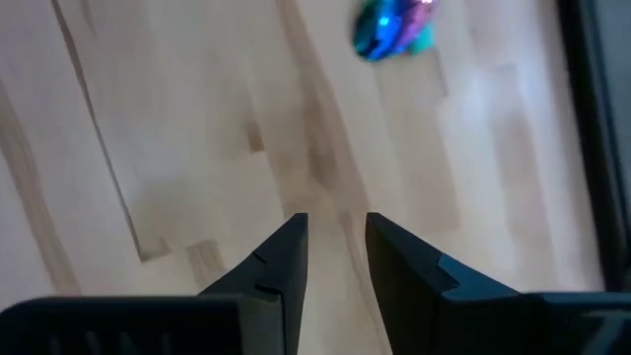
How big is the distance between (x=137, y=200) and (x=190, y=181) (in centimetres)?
3.1

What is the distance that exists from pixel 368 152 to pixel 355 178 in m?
0.021

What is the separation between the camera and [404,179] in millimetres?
233

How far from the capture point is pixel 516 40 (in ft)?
0.855

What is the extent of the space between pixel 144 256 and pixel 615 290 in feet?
1.284

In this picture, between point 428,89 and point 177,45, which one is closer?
point 177,45

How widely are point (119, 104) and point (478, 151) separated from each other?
0.250 m

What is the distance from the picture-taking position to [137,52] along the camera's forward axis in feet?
0.592

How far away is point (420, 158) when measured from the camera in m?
0.237

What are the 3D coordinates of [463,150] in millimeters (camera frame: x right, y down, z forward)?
(115, -20, 248)

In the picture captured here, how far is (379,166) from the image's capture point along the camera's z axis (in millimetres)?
227

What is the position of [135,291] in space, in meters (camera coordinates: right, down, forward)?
(-0.103, 0.066, 0.183)

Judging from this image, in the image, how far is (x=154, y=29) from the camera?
0.599 ft

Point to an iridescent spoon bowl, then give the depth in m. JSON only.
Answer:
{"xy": [393, 29], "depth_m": 0.215}

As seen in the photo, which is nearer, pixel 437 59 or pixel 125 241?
pixel 125 241

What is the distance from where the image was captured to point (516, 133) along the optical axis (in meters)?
0.263

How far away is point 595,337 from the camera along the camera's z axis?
37mm

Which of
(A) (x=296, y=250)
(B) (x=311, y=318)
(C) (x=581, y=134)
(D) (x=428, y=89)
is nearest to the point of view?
(A) (x=296, y=250)
